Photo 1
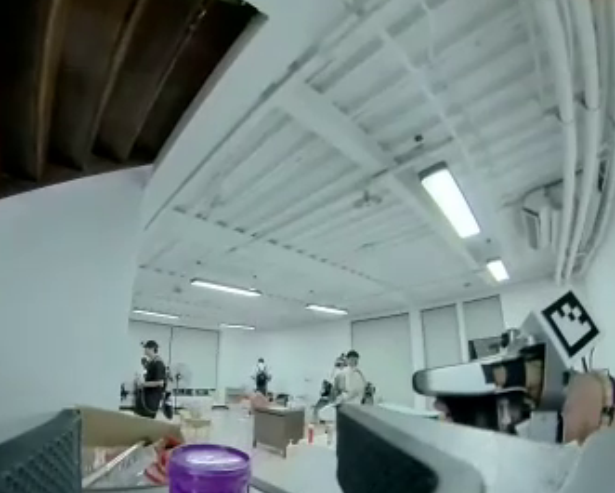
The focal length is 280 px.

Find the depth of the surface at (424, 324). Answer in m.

5.65

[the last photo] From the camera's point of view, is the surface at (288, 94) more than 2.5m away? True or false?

False.

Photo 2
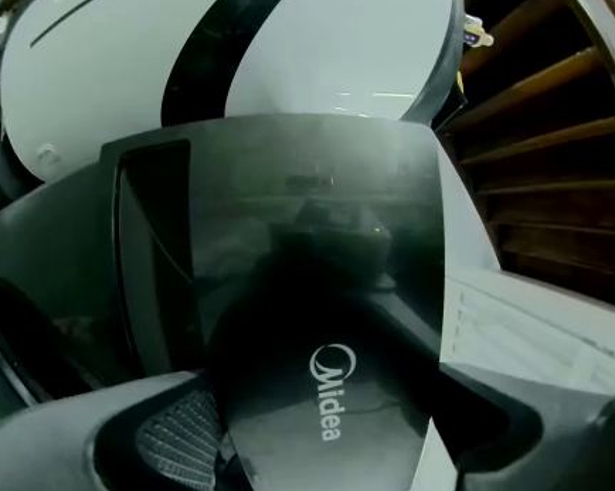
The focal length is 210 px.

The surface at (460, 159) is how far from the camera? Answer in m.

1.33

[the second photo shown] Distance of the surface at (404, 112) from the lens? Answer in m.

0.30

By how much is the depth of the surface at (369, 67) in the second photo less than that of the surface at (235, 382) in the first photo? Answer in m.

4.75

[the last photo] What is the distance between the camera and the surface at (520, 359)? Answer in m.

1.23

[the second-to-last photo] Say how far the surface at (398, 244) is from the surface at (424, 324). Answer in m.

2.92

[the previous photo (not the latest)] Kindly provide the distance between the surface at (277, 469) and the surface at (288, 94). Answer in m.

4.15

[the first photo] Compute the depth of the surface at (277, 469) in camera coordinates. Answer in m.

3.14

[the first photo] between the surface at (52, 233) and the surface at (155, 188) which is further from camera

surface at (155, 188)

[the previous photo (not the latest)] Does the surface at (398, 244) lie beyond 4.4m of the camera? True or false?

False.

